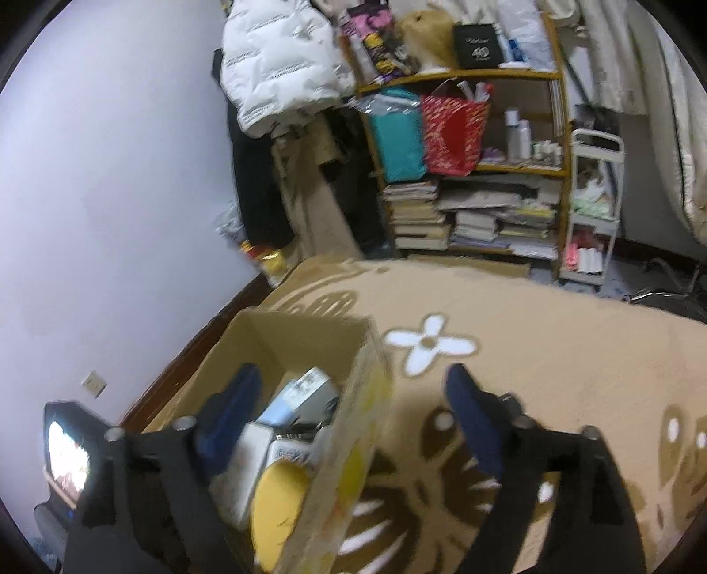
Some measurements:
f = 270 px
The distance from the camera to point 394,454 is 8.5 inches.
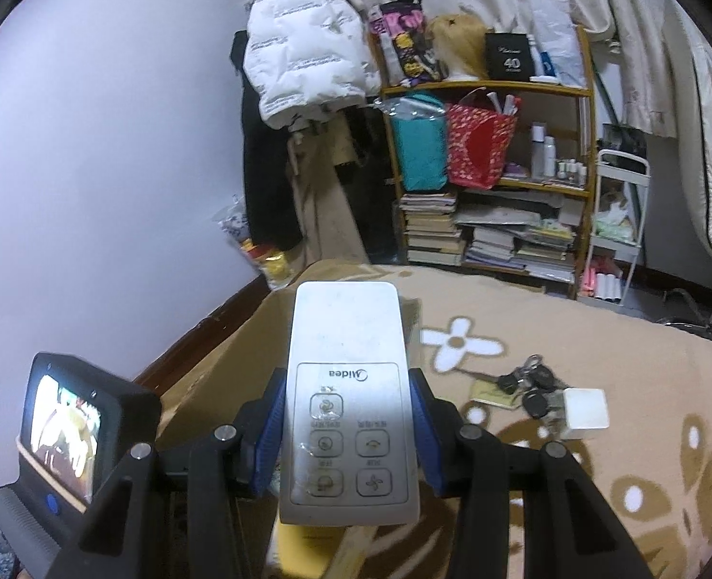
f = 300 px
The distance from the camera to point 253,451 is 2.7 inches.
